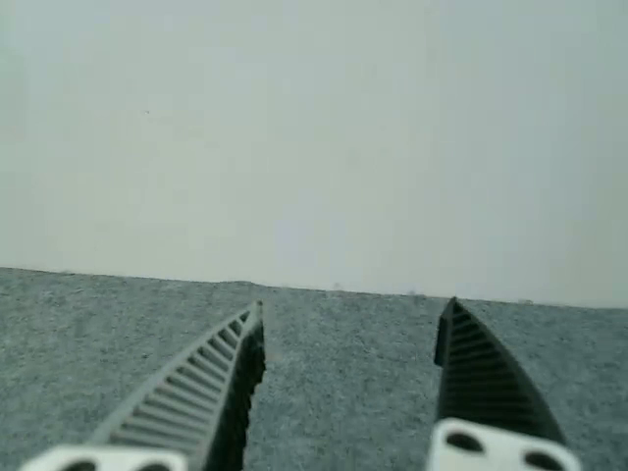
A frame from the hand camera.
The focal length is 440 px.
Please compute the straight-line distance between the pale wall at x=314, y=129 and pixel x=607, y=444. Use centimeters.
33.6cm
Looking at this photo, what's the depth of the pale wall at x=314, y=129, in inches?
16.0in
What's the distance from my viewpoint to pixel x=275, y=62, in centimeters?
38.5cm
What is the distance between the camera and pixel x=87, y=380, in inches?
12.8in
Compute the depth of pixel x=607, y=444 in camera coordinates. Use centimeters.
31.1cm
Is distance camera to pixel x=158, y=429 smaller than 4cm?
no
